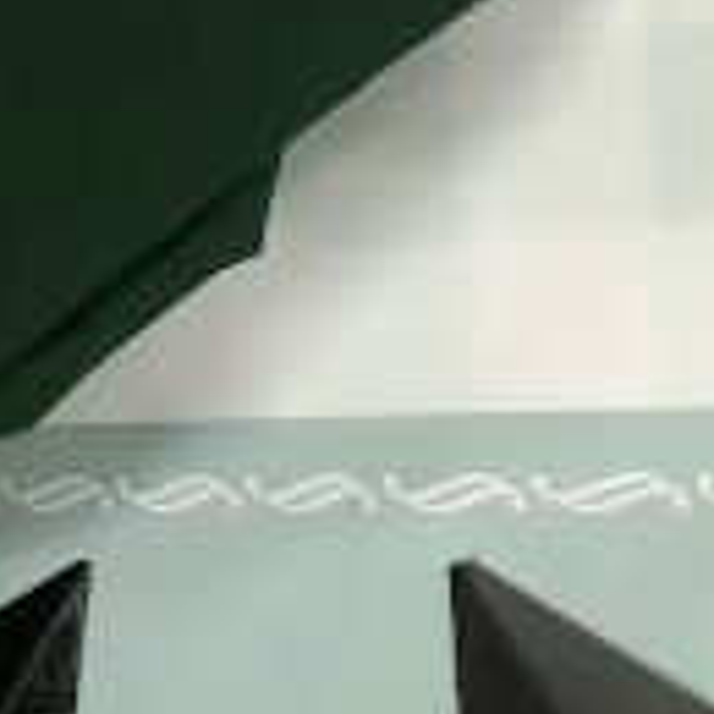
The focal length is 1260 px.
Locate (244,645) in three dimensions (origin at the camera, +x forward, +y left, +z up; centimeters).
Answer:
(32.6, 2.9, -7.5)

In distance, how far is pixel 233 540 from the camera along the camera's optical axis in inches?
12.62

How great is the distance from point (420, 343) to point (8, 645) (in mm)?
157

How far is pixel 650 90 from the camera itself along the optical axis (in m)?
0.27

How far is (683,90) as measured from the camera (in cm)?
26.6

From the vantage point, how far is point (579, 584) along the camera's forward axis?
295 mm

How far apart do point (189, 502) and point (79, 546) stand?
0.04 m

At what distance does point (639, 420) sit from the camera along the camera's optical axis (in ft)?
0.94

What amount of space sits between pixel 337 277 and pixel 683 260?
0.254ft

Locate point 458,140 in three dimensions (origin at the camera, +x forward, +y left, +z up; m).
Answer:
(0.281, -0.022, 0.048)

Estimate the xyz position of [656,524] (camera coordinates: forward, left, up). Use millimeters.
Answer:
(288, -67, -37)

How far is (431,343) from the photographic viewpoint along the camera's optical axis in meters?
0.29

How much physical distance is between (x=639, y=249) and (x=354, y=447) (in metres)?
0.08

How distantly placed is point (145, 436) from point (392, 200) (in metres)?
0.09

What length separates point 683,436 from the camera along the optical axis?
0.930 ft

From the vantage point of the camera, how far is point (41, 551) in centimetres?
33.7

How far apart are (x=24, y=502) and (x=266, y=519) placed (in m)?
0.07

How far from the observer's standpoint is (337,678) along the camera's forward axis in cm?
32.0
